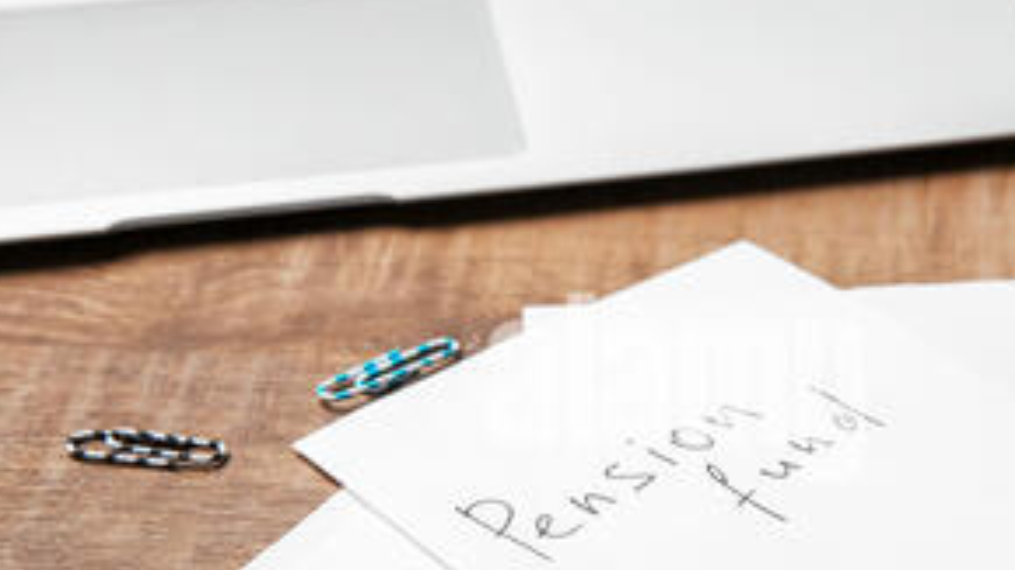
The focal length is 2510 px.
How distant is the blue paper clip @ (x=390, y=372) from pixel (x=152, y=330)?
about 48mm
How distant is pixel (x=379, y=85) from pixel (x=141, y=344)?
about 78mm
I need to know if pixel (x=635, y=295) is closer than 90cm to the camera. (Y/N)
Y
